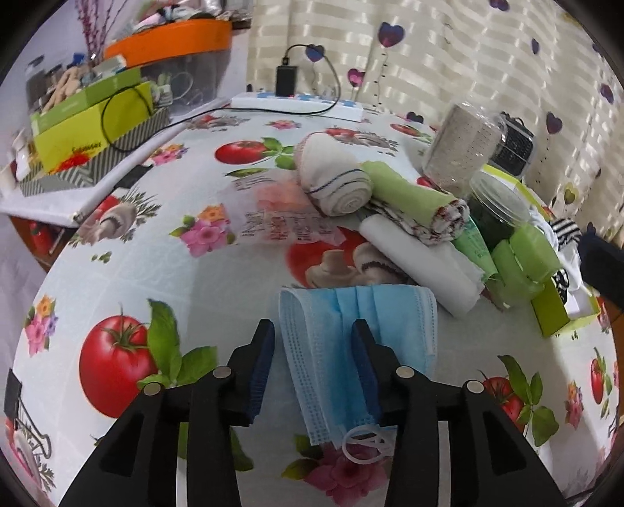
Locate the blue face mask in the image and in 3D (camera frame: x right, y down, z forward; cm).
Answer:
(328, 351), at (0.8, 3.9, 10.5)

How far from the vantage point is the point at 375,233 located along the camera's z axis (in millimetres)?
170

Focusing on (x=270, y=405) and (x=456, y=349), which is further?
(x=456, y=349)

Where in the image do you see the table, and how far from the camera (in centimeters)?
(128, 273), 13.9 centimeters

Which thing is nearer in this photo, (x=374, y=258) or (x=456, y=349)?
(x=456, y=349)

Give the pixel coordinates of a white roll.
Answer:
[421,265]

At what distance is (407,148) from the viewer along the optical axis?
13.28 inches

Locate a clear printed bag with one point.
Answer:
(273, 218)

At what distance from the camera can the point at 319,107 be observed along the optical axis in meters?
0.376

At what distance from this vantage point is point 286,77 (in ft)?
1.153

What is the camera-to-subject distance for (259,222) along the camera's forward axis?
0.483ft

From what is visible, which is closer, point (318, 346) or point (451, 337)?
point (318, 346)

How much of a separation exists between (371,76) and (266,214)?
0.500 meters

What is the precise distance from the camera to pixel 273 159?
24.9 centimetres

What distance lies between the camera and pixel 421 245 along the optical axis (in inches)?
6.29

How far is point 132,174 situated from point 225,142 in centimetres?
12.9

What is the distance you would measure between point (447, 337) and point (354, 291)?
0.250 ft

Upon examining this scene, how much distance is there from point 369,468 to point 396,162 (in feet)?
1.055

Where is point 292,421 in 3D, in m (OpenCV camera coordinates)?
(-0.009, 0.077, 0.100)

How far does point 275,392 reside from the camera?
109mm

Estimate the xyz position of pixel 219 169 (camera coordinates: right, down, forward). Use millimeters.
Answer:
(-98, -101, 228)
